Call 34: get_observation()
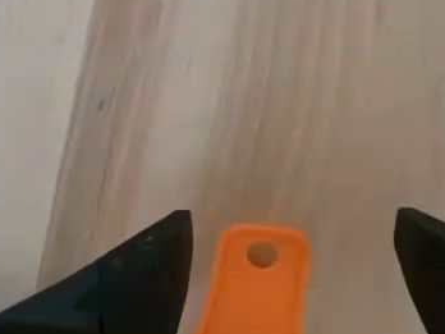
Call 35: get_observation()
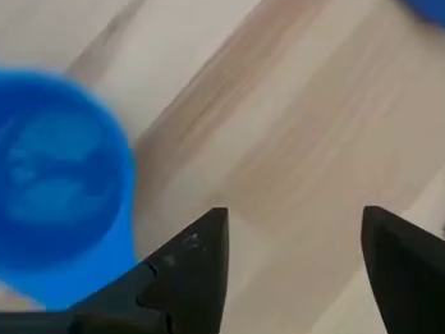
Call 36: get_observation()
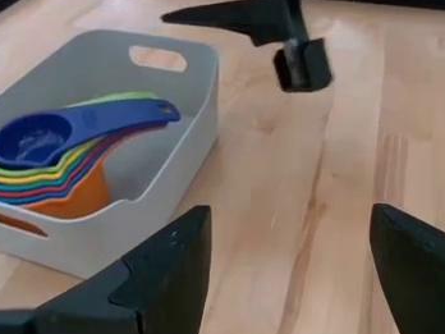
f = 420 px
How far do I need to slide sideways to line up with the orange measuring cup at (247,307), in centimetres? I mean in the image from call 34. left 1.2 cm
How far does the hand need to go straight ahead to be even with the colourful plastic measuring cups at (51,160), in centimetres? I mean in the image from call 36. 14.5 cm
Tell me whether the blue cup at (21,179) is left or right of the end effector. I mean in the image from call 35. left
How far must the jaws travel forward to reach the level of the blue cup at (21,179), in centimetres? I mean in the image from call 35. 8.4 cm
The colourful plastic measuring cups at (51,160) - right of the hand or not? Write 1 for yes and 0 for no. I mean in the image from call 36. 0
